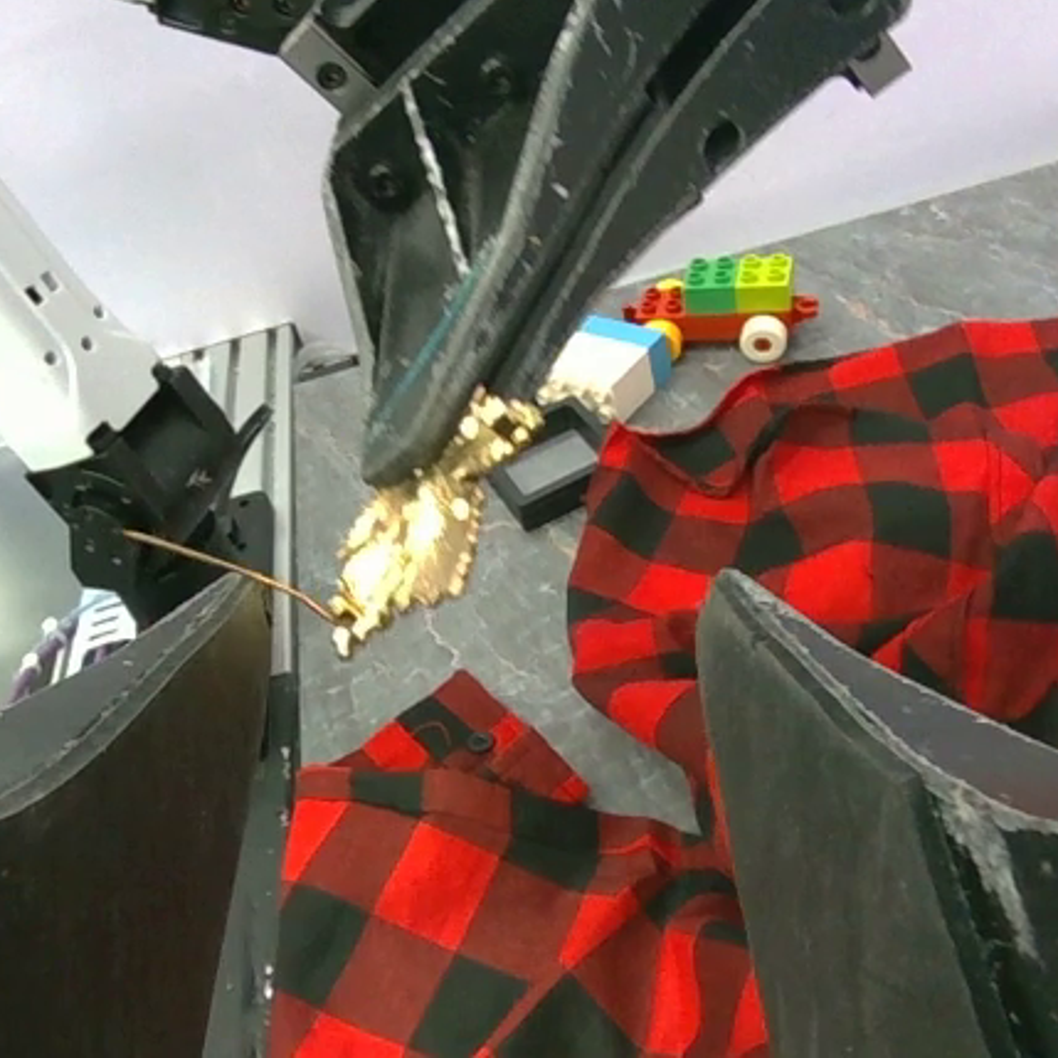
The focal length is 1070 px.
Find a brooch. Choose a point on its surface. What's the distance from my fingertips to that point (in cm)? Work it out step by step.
Where the fingertips would meet: pixel (481, 590), depth ≈ 15.0 cm
Brooch: pixel (422, 536), depth ≈ 14.6 cm
Ahead = object depth - fingertip depth = 14.6 - 15.0 = -0.4 cm
Right of the fingertips ≈ -0.8 cm
Down from the fingertips ≈ -0.8 cm
Total distance = sqrt(ahead^2 + right^2 + down^2) = sqrt((-0.4)^2 + (-0.8)^2 + (-0.8)^2) = 1.2 cm
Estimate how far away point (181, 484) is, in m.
0.49
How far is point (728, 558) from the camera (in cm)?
52.9
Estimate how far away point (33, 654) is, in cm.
58.9
